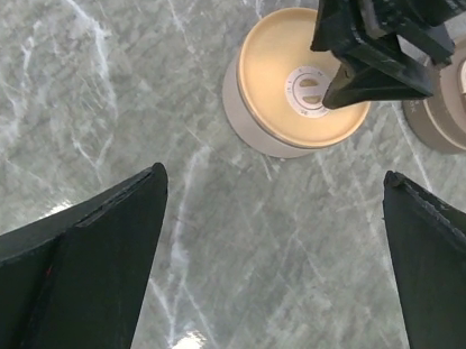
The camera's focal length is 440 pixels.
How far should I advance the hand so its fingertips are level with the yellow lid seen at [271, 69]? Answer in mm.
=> 168 mm
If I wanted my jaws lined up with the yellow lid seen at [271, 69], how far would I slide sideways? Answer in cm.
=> left by 1.2 cm
